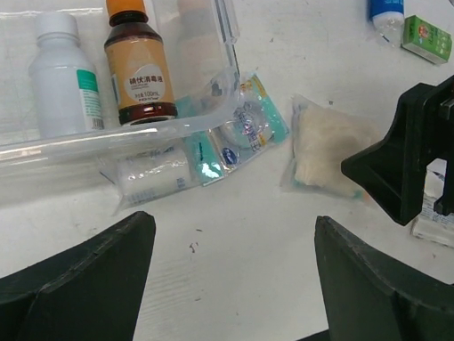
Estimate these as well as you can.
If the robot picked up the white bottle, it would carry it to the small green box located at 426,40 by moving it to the right in the frame.
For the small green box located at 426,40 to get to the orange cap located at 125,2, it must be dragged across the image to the left.
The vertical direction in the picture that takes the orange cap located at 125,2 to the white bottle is down.
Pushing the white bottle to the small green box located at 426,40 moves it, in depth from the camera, farther
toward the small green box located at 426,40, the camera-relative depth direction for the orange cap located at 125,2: farther
